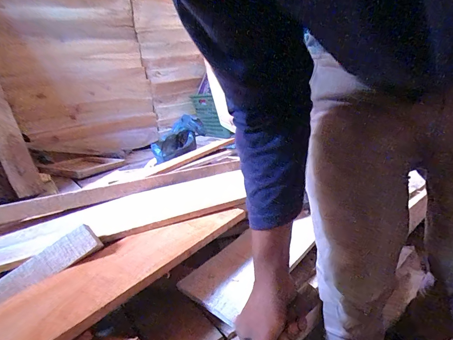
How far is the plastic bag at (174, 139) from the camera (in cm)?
115.0
